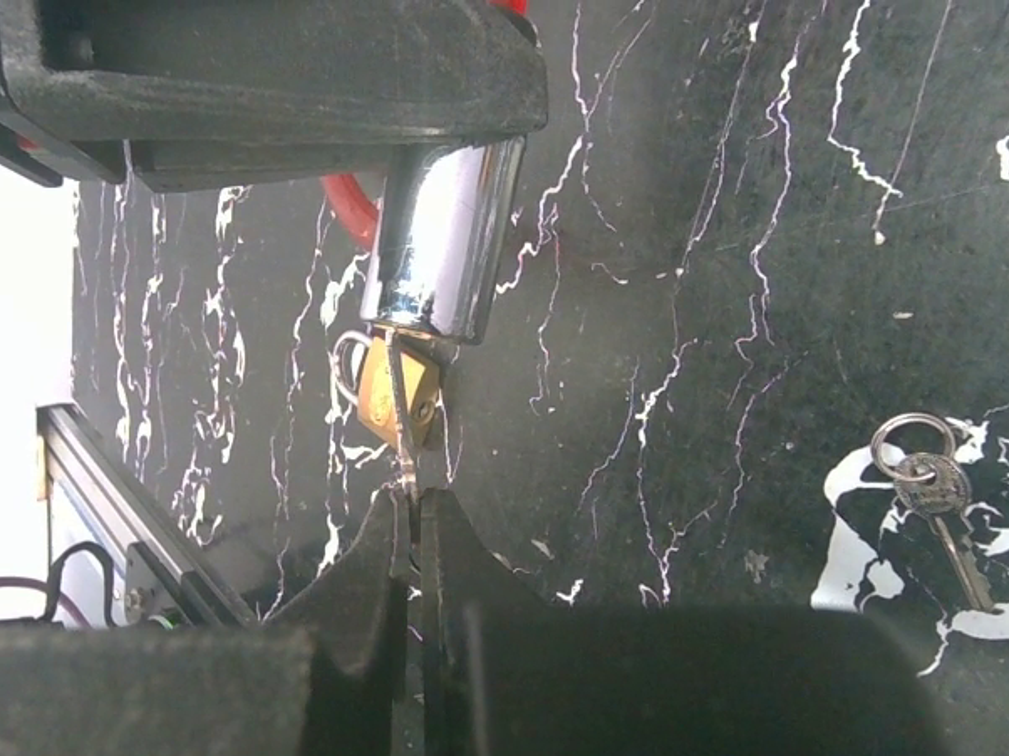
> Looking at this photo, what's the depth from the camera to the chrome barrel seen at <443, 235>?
0.13m
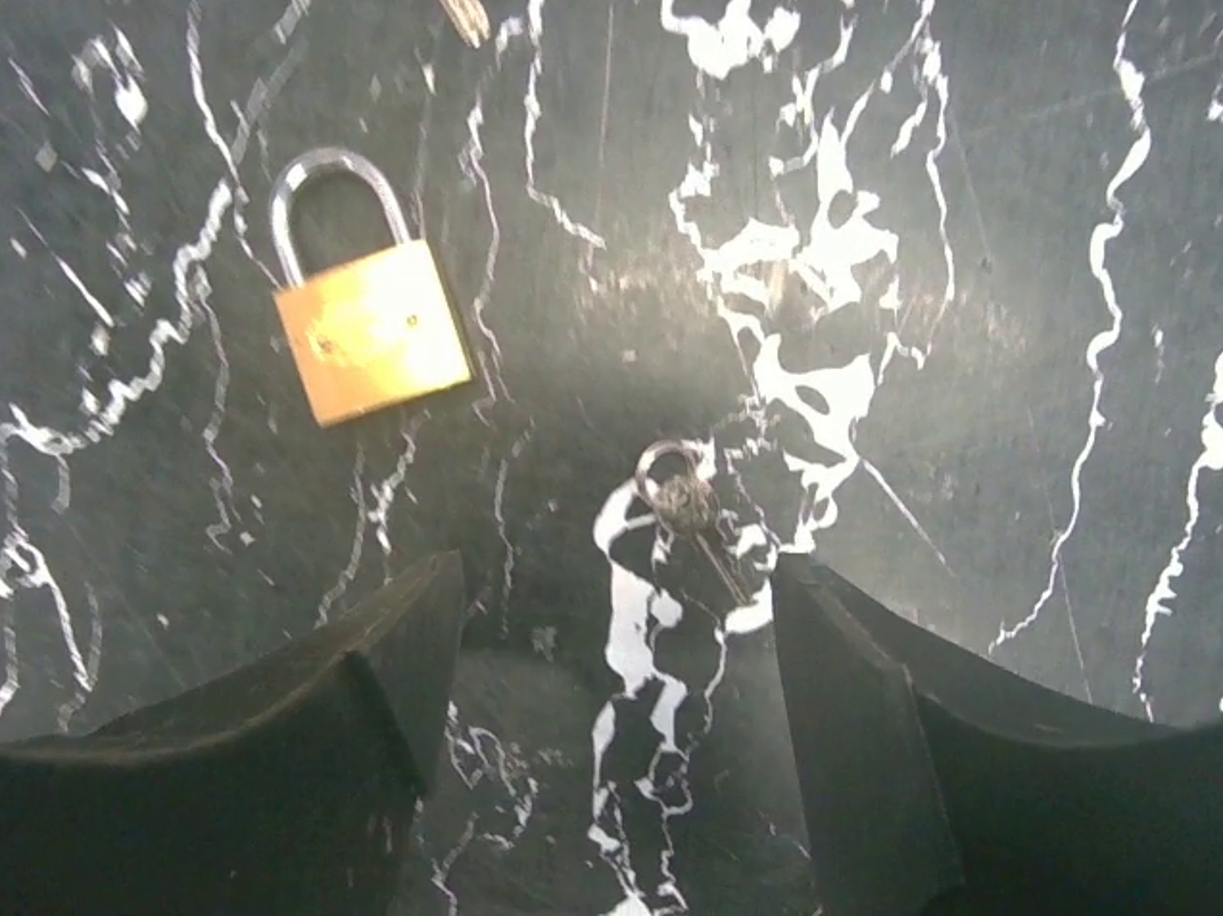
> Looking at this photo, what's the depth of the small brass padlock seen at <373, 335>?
0.18m
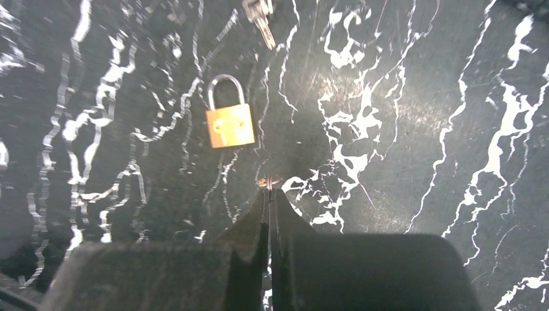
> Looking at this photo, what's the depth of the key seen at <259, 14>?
0.22m
